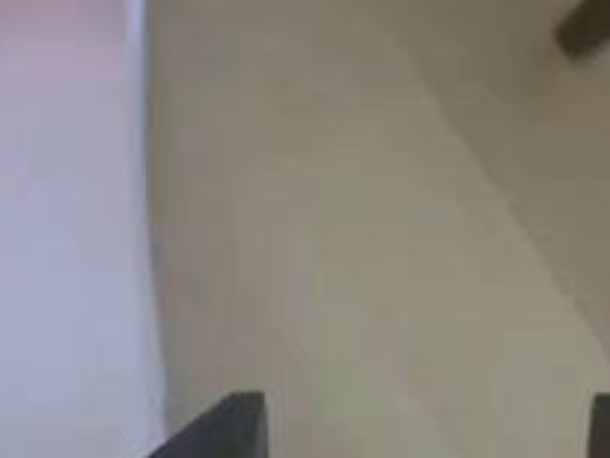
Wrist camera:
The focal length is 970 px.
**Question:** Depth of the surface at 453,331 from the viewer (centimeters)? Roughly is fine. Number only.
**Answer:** 24

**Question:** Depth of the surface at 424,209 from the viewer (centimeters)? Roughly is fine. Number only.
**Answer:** 25

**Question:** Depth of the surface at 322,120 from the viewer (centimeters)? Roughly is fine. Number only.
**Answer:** 25

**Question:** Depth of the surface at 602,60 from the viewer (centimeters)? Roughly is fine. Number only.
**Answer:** 27

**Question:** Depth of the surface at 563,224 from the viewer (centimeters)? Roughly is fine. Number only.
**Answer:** 25

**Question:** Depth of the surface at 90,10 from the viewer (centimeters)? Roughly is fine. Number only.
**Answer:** 24

